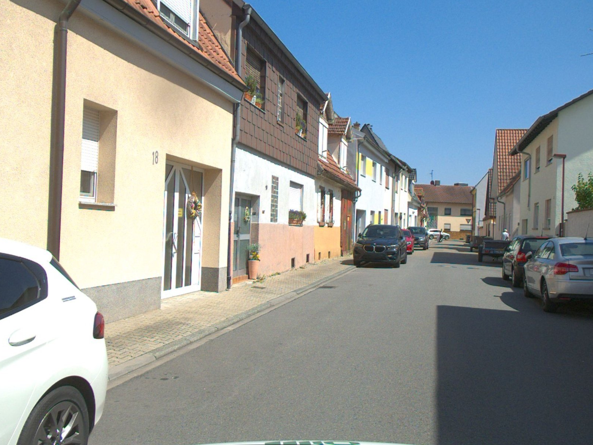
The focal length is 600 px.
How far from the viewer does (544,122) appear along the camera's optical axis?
26817mm

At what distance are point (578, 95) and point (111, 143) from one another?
22.3 meters

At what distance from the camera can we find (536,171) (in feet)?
105

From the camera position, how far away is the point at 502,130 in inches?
1989

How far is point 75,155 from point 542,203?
26.5 m

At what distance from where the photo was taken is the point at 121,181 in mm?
8571

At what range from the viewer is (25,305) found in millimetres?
3135

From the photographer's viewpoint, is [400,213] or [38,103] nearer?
[38,103]

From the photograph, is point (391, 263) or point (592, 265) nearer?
point (592, 265)

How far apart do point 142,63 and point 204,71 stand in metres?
1.94

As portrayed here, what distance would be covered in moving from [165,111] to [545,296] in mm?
8423

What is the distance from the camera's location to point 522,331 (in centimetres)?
927

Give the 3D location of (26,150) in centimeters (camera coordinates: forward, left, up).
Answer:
(655, 299, 76)

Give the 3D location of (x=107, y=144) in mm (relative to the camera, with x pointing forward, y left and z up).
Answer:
(8482, 2703, 1060)

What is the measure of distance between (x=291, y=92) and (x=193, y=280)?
7.91m

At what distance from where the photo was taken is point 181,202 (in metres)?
11.7

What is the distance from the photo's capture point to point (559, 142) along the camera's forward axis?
25.8 m

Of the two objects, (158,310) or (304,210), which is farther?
(304,210)

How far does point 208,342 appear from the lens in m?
7.96

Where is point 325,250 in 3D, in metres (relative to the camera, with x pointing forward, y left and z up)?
(24.72, -1.20, -1.08)

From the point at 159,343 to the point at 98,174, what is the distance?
254 centimetres

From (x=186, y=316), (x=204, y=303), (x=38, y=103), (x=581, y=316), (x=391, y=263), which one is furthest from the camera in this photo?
(x=391, y=263)

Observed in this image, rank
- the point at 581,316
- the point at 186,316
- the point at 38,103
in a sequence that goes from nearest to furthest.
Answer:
the point at 38,103, the point at 186,316, the point at 581,316
